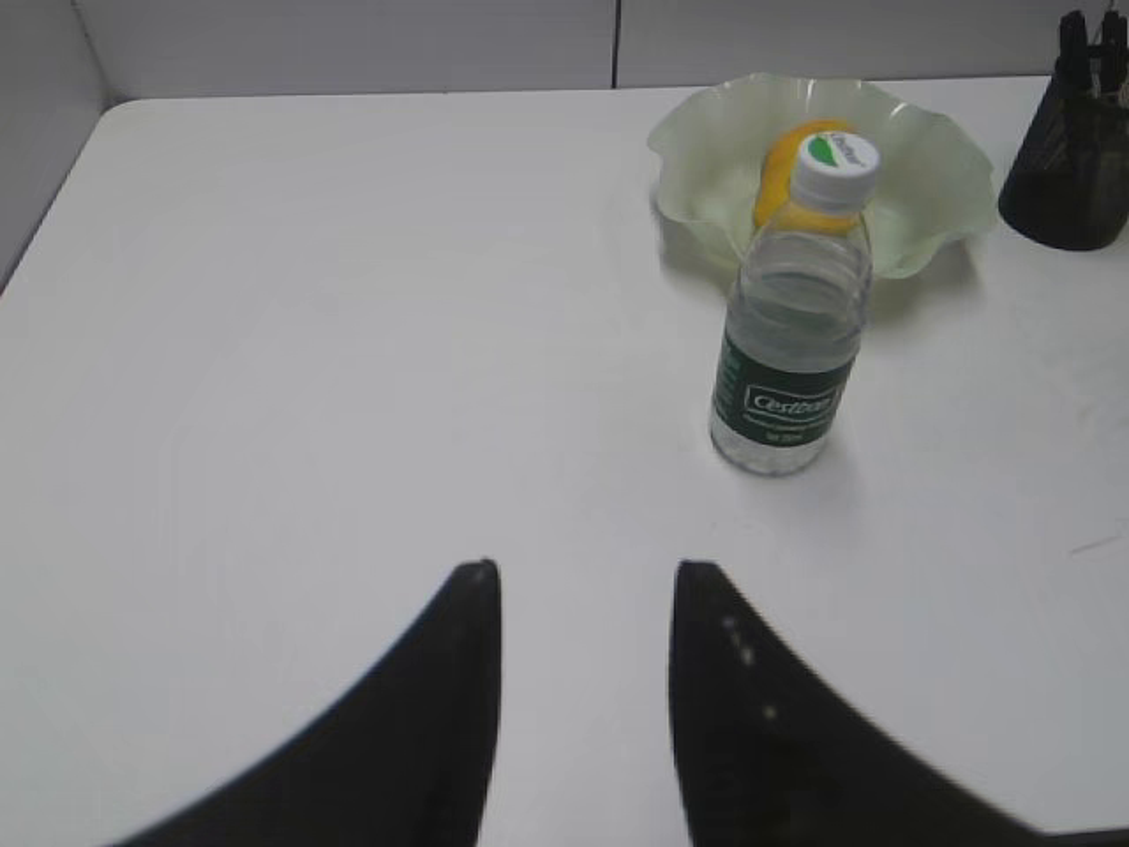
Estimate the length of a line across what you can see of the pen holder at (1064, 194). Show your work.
Physical span ≈ 9.5 cm
Opposite edges: (1046, 243), (1110, 103)
Span in pixels = √((1110 − 1046)² + (243 − 103)²) = 154 px
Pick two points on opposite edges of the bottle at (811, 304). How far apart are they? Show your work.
Physical span ≈ 5.4 cm
Opposite edges: (735, 289), (863, 315)
Span in pixels = √((863 − 735)² + (315 − 289)²) = 131 px
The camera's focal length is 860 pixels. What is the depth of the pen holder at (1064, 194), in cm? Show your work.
Depth = focal length × physical span / span in pixels = 860 × 9.5 / 154 = 53.1 cm
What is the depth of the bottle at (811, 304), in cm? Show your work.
Depth = focal length × physical span / span in pixels = 860 × 5.4 / 131 = 35.5 cm
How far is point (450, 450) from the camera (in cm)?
44.3
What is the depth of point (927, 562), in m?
0.402
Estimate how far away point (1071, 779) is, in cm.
33.8
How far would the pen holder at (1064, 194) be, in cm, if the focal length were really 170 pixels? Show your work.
Depth = focal length × physical span / span in pixels = 170 × 9.5 / 154 = 10.5 cm
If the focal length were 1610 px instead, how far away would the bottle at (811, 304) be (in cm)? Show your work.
Depth = focal length × physical span / span in pixels = 1610 × 5.4 / 131 = 66.4 cm
